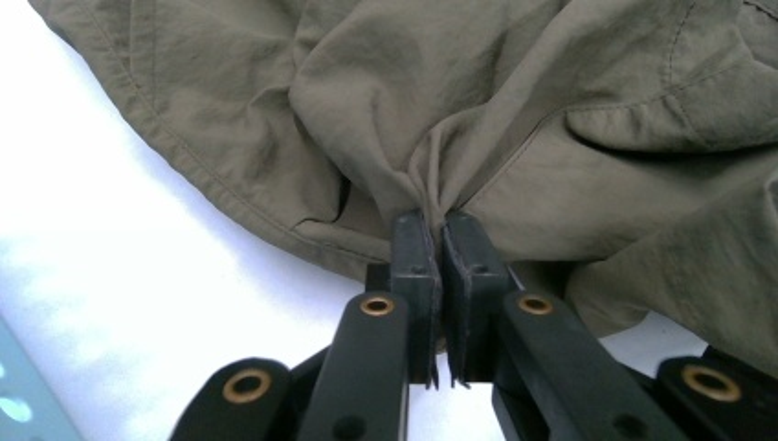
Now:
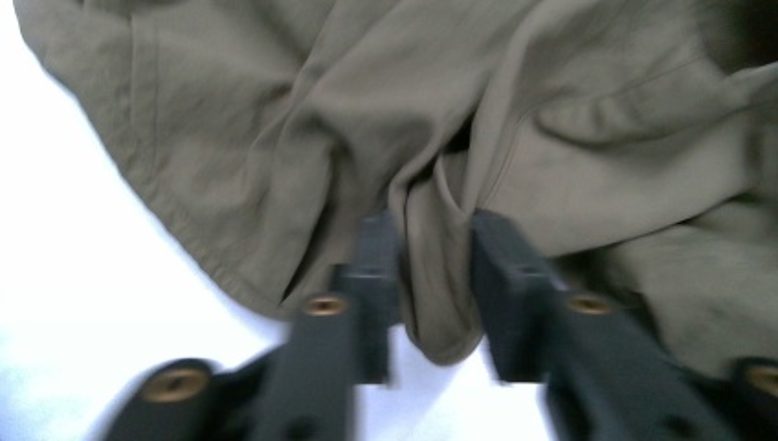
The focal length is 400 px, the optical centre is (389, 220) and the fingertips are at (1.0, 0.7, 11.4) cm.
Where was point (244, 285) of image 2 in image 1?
[253, 210]
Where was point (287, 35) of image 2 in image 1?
[279, 1]
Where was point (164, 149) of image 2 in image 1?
[162, 97]
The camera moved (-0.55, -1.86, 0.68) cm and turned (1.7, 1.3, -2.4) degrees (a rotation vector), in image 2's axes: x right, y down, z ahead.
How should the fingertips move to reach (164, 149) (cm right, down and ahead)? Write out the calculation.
In image 1: (162, 97)
Lens distortion: small
With the camera's turn undone = (162, 97) rotated by (-1.7, -1.3, 2.4) degrees = (157, 99)
Disparity in y = 99 - 149 = -50 px
Pixels from centre = 99 - 220 = -121 px
Depth = (focal length * move down - pixels from centre * move ahead) / disparity = (400 * (-1.86) - (-121) * 0.68) / (-50) = (-744 - (-82.28)) / (-50) = -661.72 / (-50) = 13.2 cm
Right of the camera = (x - centre x) * depth / focal length = (164 - 389) * 13.2 / 400 = -7.4 cm
Down from the camera = (y - centre y) * depth / focal length = (149 - 220) * 13.2 / 400 = -2.3 cm
Offset = (right, down, depth) - fingertips = (-7.4, -2.3, 13.2) - (1.0, 0.7, 11.4) = (-8.4, -3.0, 1.8) cm
Between the fingers? no
